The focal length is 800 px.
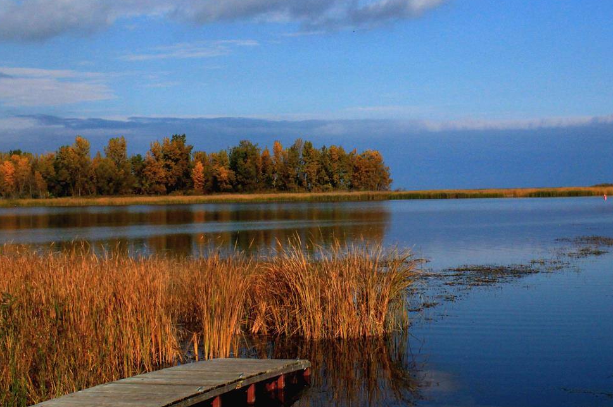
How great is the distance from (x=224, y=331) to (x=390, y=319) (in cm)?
340

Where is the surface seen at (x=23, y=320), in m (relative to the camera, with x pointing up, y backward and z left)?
(-1.45, -9.72, 3.49)

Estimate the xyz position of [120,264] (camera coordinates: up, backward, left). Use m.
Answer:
(-0.96, -12.33, 2.90)

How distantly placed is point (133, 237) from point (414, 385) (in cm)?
2677

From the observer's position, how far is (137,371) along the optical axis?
10.3m

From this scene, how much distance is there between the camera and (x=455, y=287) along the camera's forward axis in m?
19.3

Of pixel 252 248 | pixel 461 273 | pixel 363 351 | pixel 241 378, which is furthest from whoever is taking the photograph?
pixel 252 248

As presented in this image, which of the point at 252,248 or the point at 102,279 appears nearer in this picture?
the point at 102,279

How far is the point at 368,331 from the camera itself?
13.4 meters

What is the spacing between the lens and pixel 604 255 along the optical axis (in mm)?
25822

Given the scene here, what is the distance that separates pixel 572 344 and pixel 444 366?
278 centimetres

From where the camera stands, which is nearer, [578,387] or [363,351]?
[578,387]

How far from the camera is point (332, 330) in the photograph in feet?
43.8

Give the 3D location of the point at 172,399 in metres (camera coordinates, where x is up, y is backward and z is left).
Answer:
(-1.90, -7.71, 1.30)

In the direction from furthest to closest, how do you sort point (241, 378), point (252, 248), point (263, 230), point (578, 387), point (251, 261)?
point (263, 230) > point (252, 248) > point (251, 261) > point (578, 387) > point (241, 378)

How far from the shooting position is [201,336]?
13.2m

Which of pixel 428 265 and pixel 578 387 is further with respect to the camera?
pixel 428 265

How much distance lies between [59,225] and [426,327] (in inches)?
1437

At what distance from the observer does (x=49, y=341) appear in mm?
9431

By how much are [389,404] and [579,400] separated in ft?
7.52

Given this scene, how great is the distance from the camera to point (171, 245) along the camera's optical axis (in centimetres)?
3011

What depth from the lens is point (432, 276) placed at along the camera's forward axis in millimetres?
21367

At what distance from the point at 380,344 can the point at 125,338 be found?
455cm
